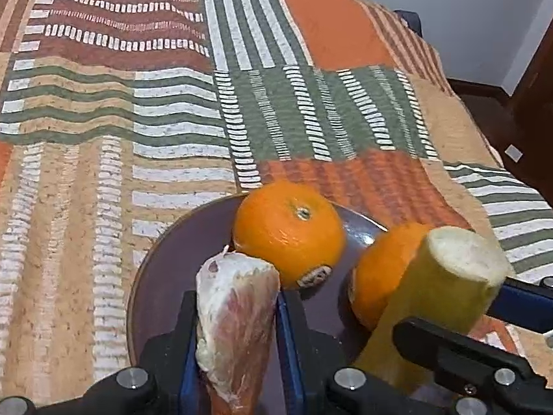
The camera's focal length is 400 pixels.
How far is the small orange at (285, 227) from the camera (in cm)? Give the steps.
Physical size ≈ 6.1 cm
Opposite edges: (245, 197), (335, 265)
Apparent size = sqrt((335 - 245)^2 + (265 - 197)^2) = 113 px
Distance from the camera = focal length * physical size / apparent size = 400 * 6.1 / 113 = 21.6 cm
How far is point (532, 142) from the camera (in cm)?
166.1
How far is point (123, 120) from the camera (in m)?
0.299
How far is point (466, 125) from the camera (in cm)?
43.3
